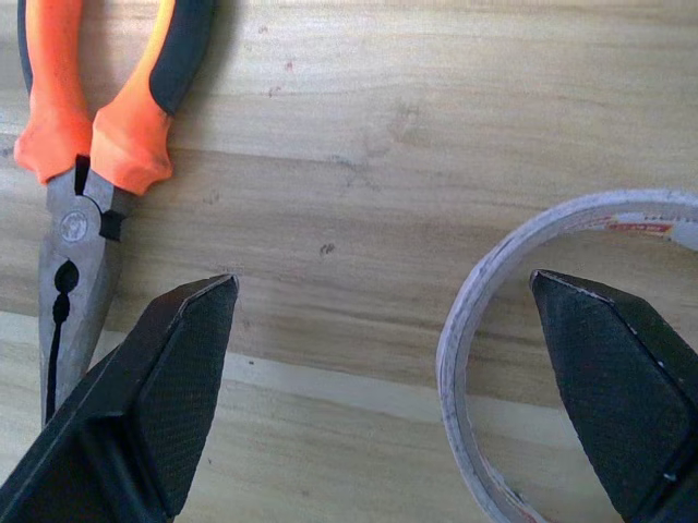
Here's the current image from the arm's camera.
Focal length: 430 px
Q1. Which has the larger distance to the camera, the surface at (159, 484) or the surface at (488, 475)? Answer in a sentence.
A1. Between the surface at (488, 475) and the surface at (159, 484), the one that lies farther from the camera is the surface at (488, 475).

Q2. which is deeper the surface at (406, 258) or the surface at (180, 339)
Answer in a sentence.
A2. For the surface at (406, 258) versus the surface at (180, 339), the deeper object is the surface at (406, 258).

Q3. Q: distance between the surface at (488, 475) and the surface at (309, 196)? Answer in a sentence.
A3. Taking depth into account, the surface at (488, 475) and the surface at (309, 196) are 87 millimeters apart.

Q4. Using depth, how far is the surface at (180, 339) from the surface at (406, 258)? Answer in a sentence.
A4. The Euclidean distance from the surface at (180, 339) to the surface at (406, 258) measures 67 millimeters.

Q5. Estimate the distance that separates the surface at (247, 442) and the surface at (159, 484). Answer in a sentence.
A5. As the crow flies, the surface at (247, 442) to the surface at (159, 484) is 63 millimeters.

Q6. what depth is the surface at (247, 442) at
Answer in a sentence.
A6. The camera is separated from the surface at (247, 442) by 123 millimeters.

Q7. Could you estimate how far the surface at (309, 196) is from the camera? Answer in a sentence.
A7. The distance from the camera to the surface at (309, 196) is 124 millimeters.

Q8. Find the distance between the surface at (319, 80) and the camera. Answer in a sentence.
A8. In this image, the depth of the surface at (319, 80) is roughly 127 millimeters.

